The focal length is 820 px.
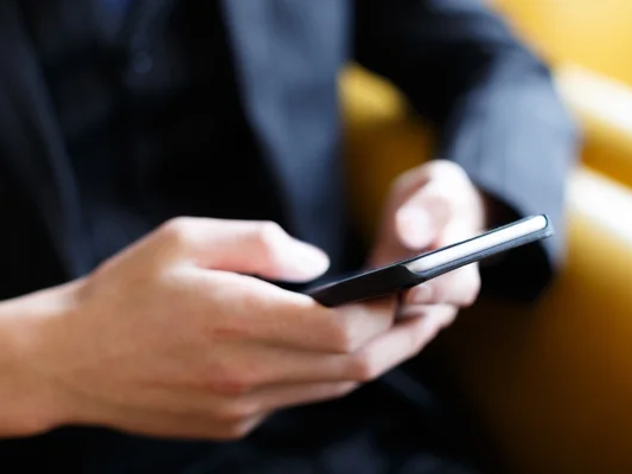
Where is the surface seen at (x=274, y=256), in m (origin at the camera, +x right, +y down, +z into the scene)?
(-0.02, 0.01, 0.44)

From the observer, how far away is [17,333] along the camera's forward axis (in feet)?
1.51

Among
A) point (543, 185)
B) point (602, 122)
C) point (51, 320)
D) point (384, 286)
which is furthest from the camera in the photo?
point (602, 122)

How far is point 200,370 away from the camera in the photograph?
0.44 meters

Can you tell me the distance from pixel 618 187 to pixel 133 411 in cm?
39

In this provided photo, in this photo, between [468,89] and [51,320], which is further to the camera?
[468,89]

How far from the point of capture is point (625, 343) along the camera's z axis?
516mm

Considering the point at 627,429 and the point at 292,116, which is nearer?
the point at 627,429

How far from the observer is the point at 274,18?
622 millimetres

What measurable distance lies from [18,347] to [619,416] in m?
0.37

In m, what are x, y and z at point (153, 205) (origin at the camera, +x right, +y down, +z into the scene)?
(-0.12, -0.02, 0.61)

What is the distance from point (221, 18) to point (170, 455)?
0.31 metres

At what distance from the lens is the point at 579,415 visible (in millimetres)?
552

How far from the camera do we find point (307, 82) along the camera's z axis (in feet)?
2.12

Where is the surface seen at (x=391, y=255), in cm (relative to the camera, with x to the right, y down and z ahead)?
(5, 1, 51)

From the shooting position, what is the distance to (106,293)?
448 millimetres

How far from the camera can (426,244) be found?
0.47m

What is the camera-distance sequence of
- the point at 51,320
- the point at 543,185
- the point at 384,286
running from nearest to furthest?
1. the point at 384,286
2. the point at 51,320
3. the point at 543,185

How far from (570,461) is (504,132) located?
24 centimetres

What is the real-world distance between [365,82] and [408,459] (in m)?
0.42

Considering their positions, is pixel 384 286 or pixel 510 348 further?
pixel 510 348

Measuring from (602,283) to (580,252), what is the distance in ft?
0.10

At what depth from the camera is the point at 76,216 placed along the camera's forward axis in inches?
21.7
